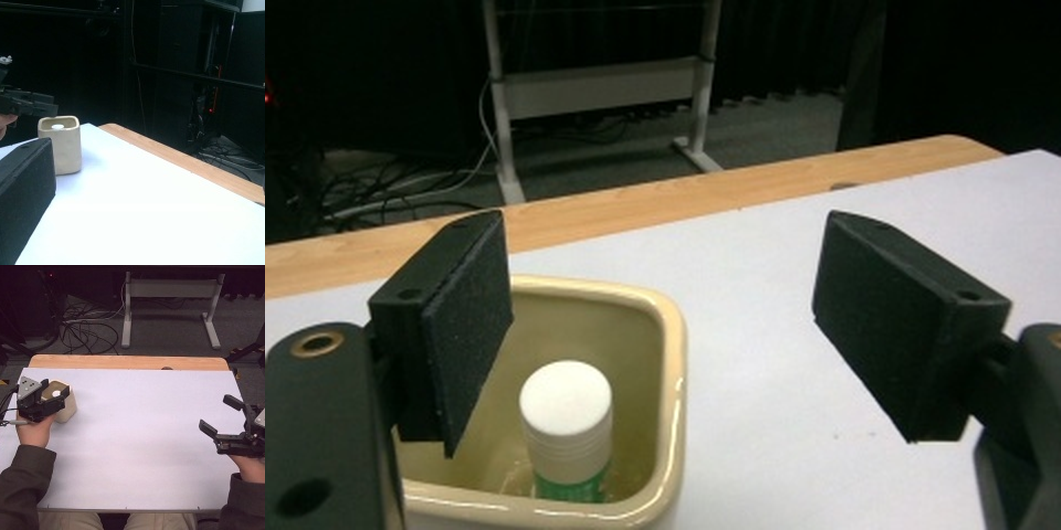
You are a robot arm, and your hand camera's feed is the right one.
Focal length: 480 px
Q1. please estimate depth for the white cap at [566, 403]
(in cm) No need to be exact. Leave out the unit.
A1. 13

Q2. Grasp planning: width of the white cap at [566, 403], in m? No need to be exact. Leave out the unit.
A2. 0.02

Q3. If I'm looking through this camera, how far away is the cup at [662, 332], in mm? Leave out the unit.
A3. 155

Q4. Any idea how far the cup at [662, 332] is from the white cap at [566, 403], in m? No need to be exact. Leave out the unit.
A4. 0.04

